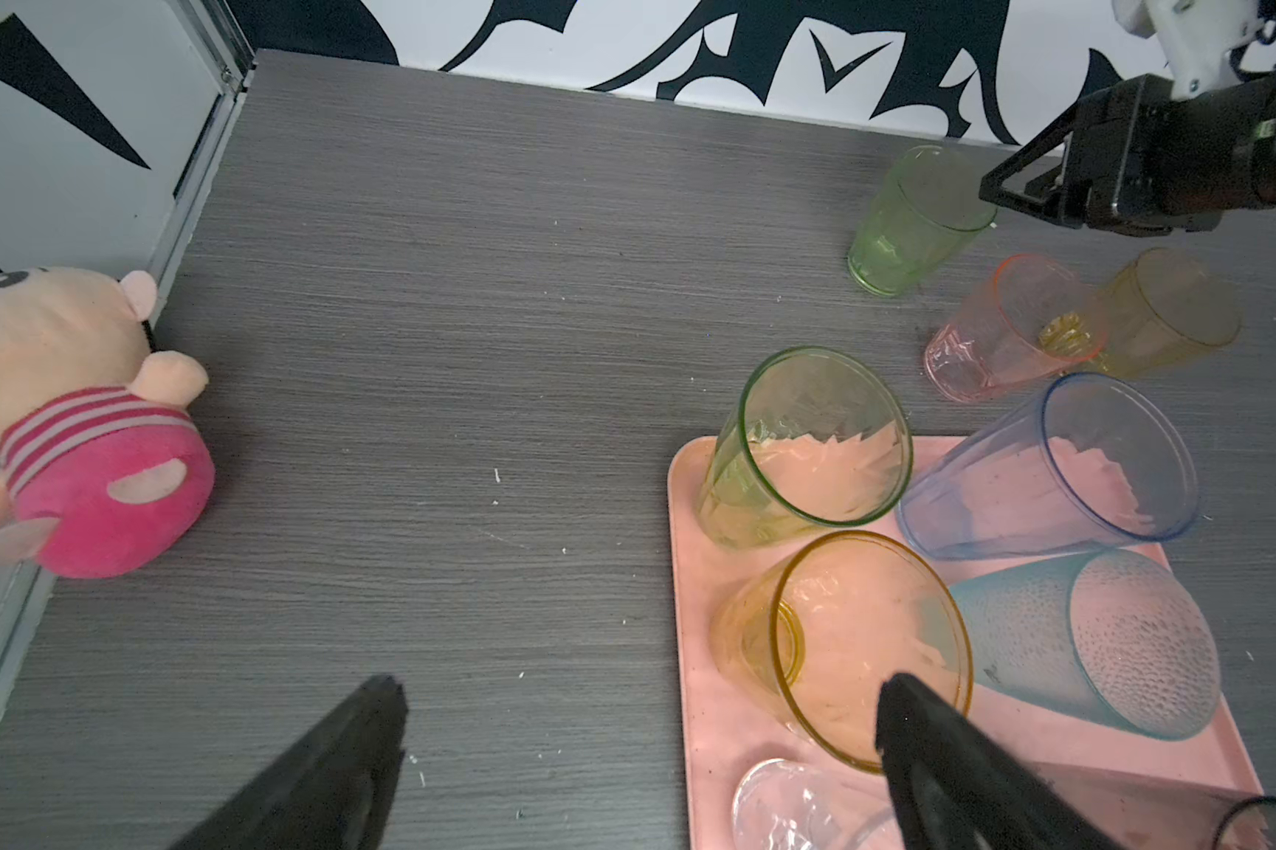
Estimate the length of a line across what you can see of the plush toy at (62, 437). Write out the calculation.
Actual span ≈ 16.4 cm
Edge pixels: (62, 268), (62, 575)
Span in pixels = 575 - 268 = 307 px
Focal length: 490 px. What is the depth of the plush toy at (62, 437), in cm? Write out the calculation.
Depth = focal length · actual span / span in pixels = 490 · 16.4 / 307 = 26.2 cm
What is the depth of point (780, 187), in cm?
49.0
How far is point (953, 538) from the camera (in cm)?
31.9
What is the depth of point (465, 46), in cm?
50.0
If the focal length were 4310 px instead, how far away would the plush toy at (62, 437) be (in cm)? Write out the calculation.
Depth = focal length · actual span / span in pixels = 4310 · 16.4 / 307 = 230.2 cm
